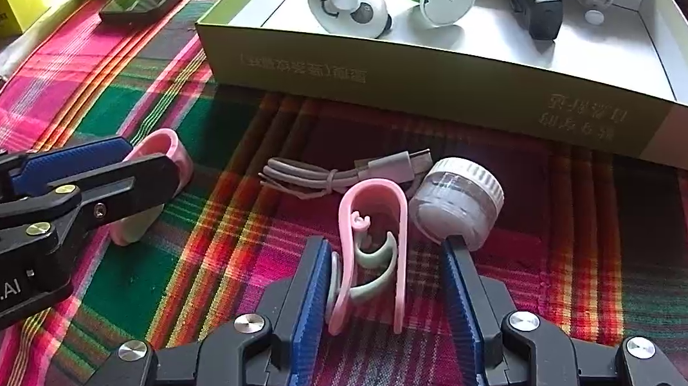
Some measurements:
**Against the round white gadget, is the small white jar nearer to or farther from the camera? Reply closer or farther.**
closer

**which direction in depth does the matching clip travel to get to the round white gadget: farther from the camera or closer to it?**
farther

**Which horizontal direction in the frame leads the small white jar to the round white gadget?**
left

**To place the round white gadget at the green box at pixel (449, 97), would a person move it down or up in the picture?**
down

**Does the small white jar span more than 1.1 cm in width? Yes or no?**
Yes.

